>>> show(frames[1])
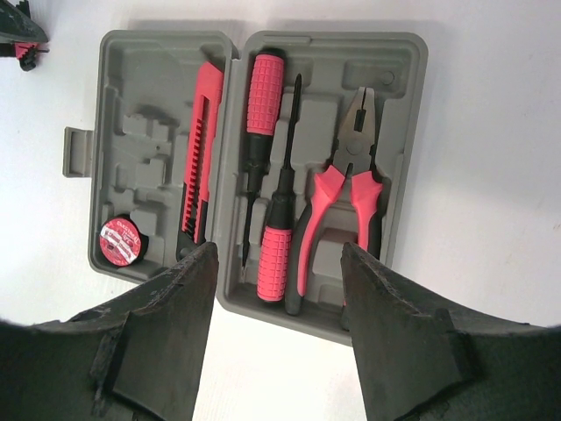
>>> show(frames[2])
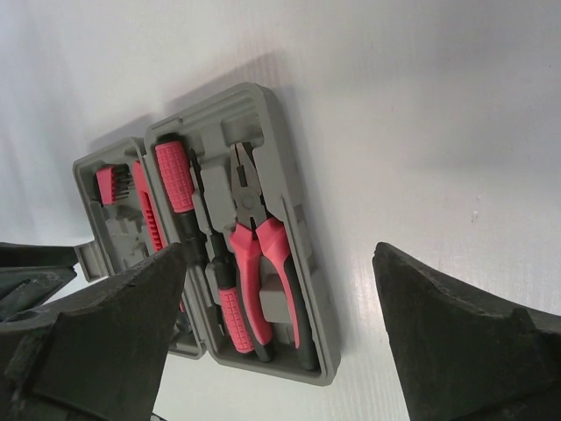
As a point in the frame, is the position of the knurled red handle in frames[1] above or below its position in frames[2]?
below
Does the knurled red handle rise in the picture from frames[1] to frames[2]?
yes
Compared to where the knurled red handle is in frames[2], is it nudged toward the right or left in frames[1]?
right
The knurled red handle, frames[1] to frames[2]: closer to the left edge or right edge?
left edge
